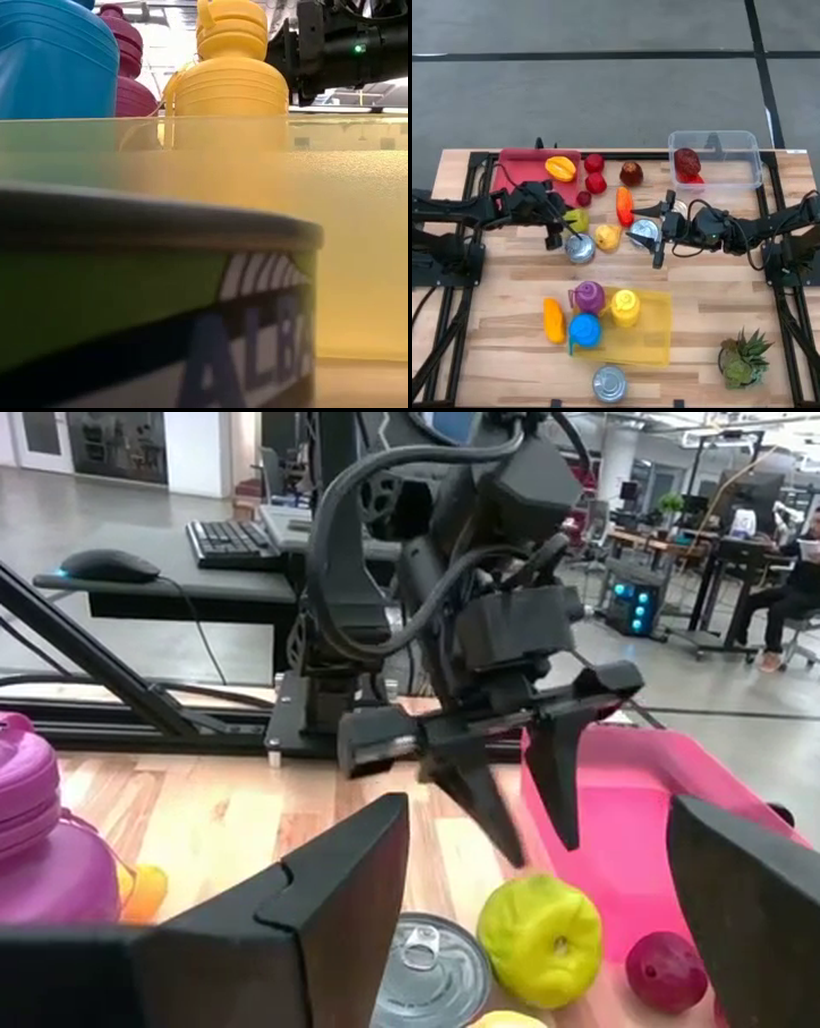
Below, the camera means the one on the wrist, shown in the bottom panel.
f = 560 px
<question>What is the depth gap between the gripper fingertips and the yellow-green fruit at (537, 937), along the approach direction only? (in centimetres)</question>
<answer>About 15.0 cm, forward only.</answer>
